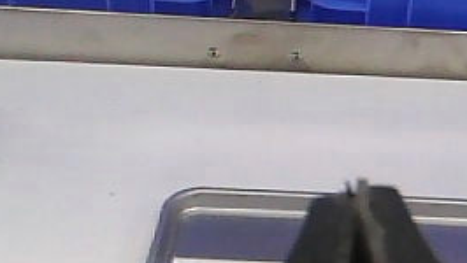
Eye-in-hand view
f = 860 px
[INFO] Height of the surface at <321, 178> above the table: 0 mm
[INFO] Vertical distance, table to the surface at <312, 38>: 24 mm
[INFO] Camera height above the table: 276 mm
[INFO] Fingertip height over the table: 200 mm
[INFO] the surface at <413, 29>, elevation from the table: 34 mm
